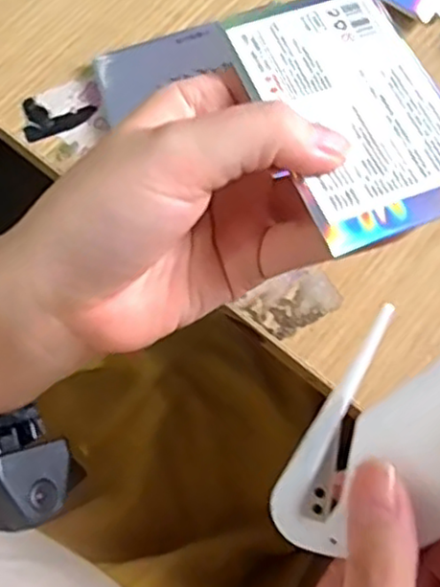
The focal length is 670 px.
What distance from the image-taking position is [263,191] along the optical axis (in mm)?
230

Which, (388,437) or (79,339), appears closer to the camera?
(388,437)

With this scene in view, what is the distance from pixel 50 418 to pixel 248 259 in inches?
11.41

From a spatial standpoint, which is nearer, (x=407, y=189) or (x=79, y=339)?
(x=407, y=189)

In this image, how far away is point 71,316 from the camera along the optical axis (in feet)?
0.69

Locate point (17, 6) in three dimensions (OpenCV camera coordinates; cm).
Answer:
(-10.1, -14.5, 34.5)

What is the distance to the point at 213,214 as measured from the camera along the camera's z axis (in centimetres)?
22.5

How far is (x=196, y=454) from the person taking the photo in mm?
433

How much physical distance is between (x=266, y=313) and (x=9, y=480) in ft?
0.38

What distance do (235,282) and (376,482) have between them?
0.269 ft

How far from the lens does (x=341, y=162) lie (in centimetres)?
19.8

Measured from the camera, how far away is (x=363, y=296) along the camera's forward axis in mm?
281

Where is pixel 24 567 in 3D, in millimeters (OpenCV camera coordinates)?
(-99, 140, 355)

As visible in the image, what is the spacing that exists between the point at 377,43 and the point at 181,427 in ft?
0.95

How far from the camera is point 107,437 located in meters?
0.44

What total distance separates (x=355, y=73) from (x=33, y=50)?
0.19 m

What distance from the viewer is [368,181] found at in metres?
0.20

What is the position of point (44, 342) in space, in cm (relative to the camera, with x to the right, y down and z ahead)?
(-5.5, 1.5, 21.7)

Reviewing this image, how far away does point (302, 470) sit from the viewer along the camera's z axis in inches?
7.41
